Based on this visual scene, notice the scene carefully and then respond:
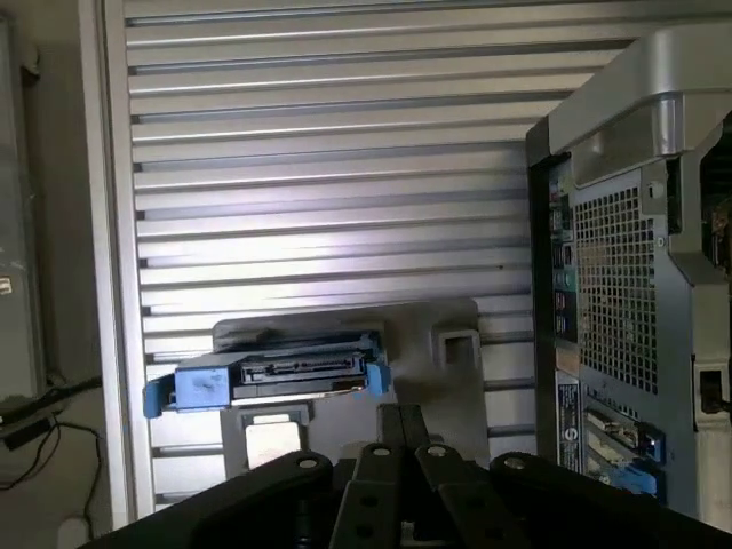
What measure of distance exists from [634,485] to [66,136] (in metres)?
1.441

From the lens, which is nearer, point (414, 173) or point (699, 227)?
point (699, 227)

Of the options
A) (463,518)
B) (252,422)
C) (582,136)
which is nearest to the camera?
(463,518)

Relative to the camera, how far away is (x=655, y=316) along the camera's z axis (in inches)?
9.00

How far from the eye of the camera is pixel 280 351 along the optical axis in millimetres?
257

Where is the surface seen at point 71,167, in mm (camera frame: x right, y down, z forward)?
(-793, -303, 1202)

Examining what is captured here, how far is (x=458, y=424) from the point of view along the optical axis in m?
0.373

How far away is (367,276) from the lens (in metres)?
0.373

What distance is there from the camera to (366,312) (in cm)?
37.3

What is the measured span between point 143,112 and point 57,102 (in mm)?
1108

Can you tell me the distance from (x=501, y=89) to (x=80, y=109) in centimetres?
125.2

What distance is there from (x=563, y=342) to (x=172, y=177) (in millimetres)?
340

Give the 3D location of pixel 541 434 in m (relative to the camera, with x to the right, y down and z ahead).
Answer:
(0.144, 0.126, 0.365)

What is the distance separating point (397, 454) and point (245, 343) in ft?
0.794

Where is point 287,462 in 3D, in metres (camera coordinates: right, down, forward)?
(-0.017, 0.041, 0.100)

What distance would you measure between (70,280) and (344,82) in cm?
115.2

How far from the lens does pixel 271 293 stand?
14.69 inches

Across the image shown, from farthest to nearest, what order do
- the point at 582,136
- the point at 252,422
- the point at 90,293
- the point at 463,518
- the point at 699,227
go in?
1. the point at 90,293
2. the point at 252,422
3. the point at 582,136
4. the point at 699,227
5. the point at 463,518

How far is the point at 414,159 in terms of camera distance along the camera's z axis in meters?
0.370

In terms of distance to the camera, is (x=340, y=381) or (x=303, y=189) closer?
(x=340, y=381)

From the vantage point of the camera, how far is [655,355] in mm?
233

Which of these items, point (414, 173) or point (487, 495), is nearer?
point (487, 495)

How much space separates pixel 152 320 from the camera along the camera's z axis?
0.375 meters
